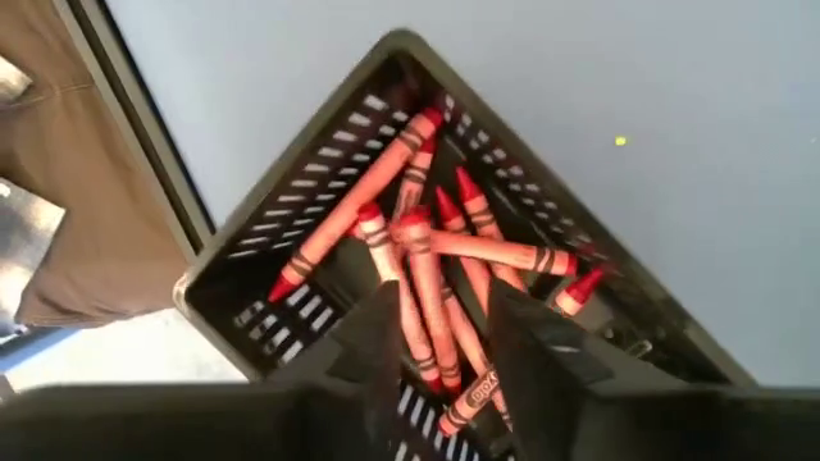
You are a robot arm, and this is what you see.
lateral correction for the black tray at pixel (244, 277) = 6.8cm to the left.
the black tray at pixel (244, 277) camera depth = 14.5cm.
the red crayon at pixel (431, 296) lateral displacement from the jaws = 0.2cm to the left.
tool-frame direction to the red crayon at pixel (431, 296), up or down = Down.
